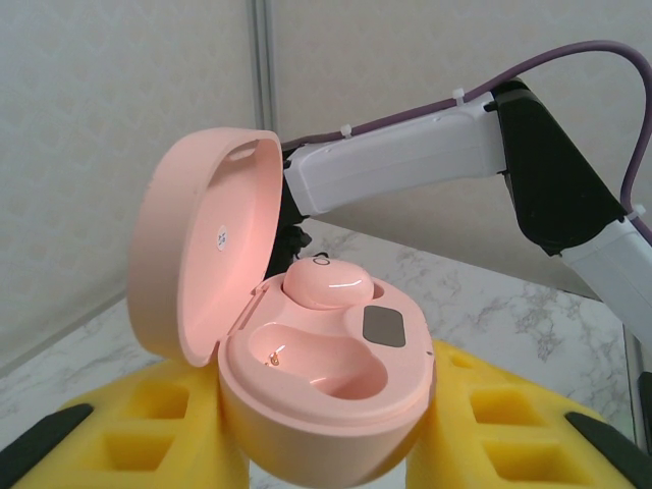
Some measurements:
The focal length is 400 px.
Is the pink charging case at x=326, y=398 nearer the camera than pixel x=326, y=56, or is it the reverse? the pink charging case at x=326, y=398
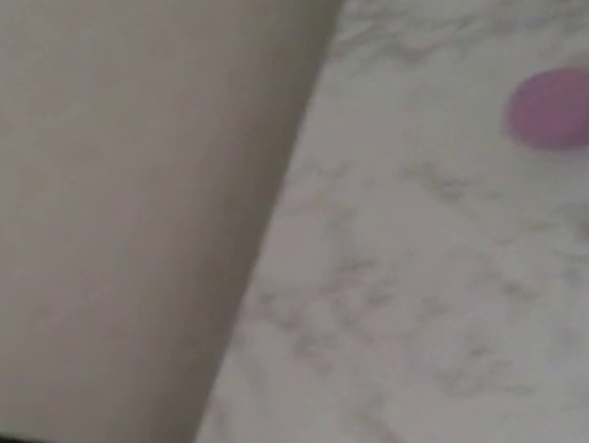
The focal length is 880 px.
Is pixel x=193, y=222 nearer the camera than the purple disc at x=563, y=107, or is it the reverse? the purple disc at x=563, y=107
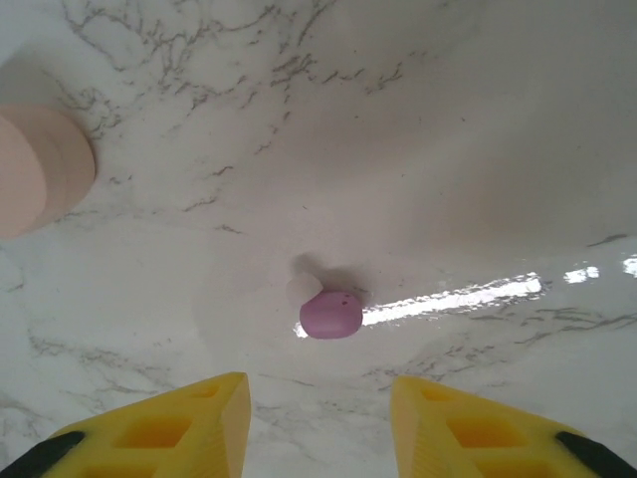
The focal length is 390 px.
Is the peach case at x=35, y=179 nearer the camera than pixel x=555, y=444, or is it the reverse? pixel x=555, y=444
